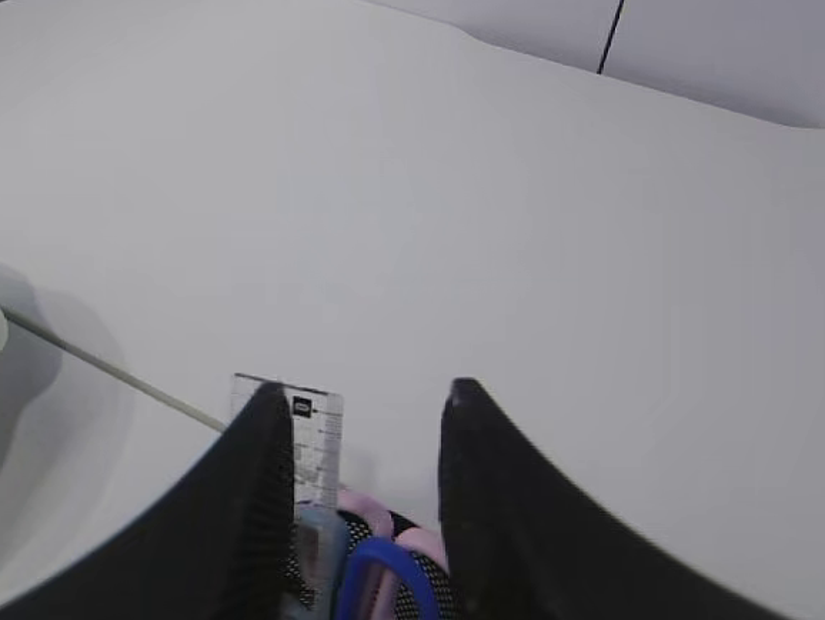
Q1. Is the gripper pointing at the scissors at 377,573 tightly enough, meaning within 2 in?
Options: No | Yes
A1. No

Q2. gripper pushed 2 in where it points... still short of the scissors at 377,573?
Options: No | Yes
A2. No

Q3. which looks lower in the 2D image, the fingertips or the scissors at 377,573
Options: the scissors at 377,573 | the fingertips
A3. the scissors at 377,573

